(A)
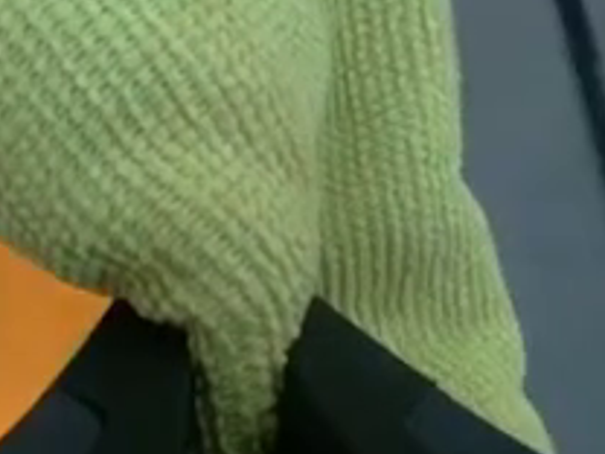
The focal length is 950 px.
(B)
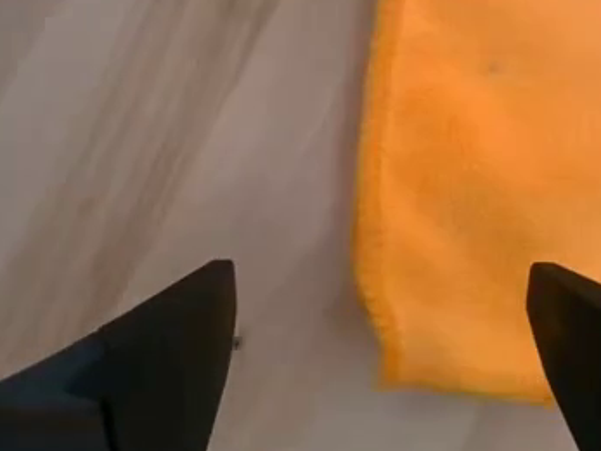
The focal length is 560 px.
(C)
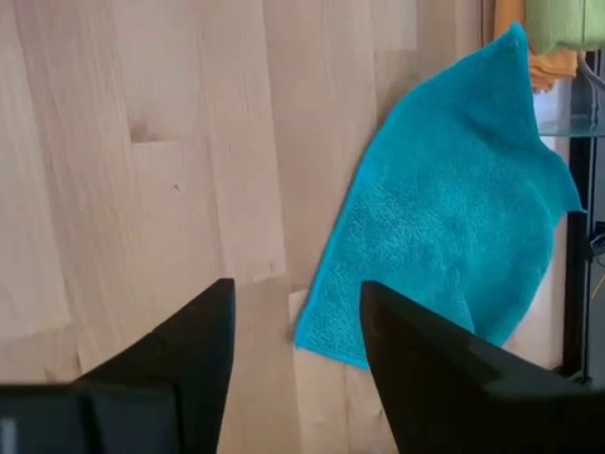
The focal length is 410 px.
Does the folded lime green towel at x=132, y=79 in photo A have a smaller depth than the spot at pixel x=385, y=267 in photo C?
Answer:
yep
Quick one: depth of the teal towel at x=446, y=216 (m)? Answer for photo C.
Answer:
roughly 0.371m
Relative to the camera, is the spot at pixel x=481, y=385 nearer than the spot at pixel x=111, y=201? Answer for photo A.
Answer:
nope
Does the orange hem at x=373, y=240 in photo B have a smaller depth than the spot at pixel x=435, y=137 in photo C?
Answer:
yep
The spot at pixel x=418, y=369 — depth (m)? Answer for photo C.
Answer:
roughly 0.073m
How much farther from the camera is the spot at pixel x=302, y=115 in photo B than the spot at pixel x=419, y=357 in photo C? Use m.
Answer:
0.069m
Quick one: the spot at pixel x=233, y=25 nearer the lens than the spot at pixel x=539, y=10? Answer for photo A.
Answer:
yep
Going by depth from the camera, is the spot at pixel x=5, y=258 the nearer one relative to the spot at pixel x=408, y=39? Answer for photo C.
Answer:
yep
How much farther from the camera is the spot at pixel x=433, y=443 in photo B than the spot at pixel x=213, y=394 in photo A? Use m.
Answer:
0.058m
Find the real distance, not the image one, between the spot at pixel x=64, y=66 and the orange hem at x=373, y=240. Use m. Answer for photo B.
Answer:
roughly 0.084m
